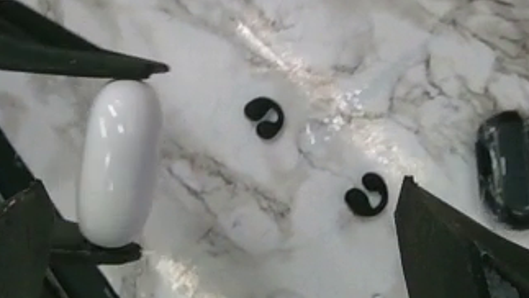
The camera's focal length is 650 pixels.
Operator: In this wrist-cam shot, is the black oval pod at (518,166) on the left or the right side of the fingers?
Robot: Right.
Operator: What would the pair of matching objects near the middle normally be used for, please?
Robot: Listening to music or calls
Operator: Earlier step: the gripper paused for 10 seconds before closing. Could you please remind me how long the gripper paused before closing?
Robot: The gripper paused for 10 seconds.
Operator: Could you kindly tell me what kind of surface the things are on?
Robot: A white and grey marble-patterned surface
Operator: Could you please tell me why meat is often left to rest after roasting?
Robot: Resting helps the meat keep its juices when it is carved.
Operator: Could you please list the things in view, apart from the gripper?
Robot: White rounded case, two black clip-on earbuds, glossy black case
